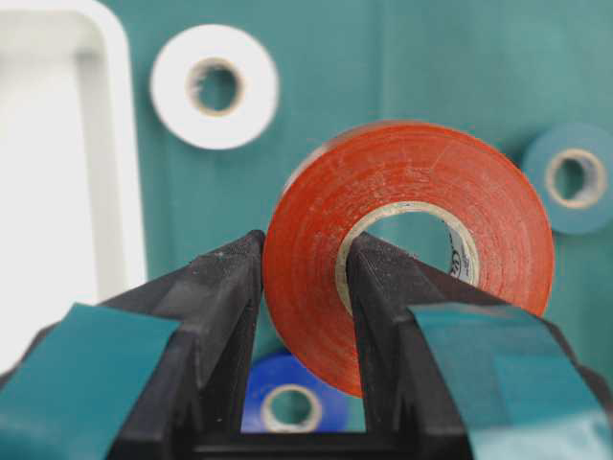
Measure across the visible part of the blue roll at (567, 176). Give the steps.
Physical span: about 7.1 cm
Opposite edges: (567, 124), (567, 233)
Apparent span = 233 - 124 = 109 px
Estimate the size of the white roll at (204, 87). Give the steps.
Physical span: about 8.0 cm
Opposite edges: (150, 87), (278, 87)
Apparent span = 278 - 150 = 128 px
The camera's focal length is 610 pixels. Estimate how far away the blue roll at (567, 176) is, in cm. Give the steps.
Distance from the camera = focal length * physical span / apparent span = 610 * 7.1 / 109 = 39.7 cm
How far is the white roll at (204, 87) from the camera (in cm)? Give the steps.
Distance from the camera = focal length * physical span / apparent span = 610 * 8.0 / 128 = 38.1 cm
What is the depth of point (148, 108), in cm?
40.1
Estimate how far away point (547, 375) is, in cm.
7.7
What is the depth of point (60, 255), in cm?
40.5
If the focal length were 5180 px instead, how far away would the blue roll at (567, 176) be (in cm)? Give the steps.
Distance from the camera = focal length * physical span / apparent span = 5180 * 7.1 / 109 = 337.4 cm
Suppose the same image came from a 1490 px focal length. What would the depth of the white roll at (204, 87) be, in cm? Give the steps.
Distance from the camera = focal length * physical span / apparent span = 1490 * 8.0 / 128 = 93.1 cm
